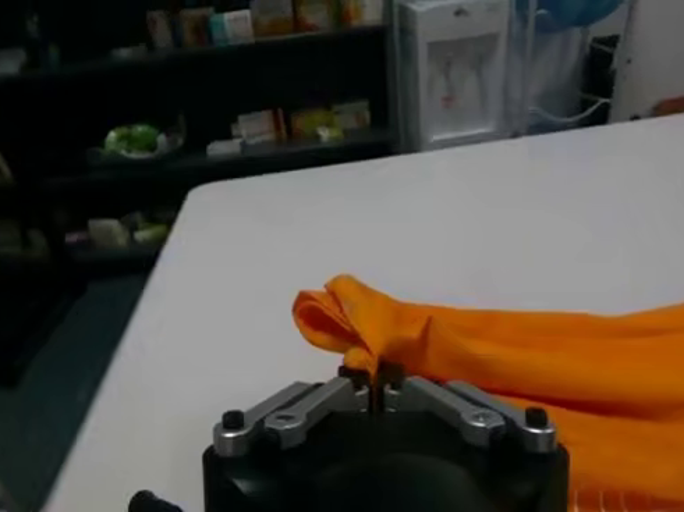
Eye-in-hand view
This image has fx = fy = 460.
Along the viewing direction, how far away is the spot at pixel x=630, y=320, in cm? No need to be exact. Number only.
31

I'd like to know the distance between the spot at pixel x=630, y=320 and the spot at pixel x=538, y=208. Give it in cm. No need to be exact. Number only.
20

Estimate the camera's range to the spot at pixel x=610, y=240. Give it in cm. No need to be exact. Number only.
42

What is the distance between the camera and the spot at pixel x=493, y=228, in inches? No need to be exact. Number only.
18

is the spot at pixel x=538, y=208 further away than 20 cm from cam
Yes

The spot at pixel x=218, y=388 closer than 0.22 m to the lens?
No

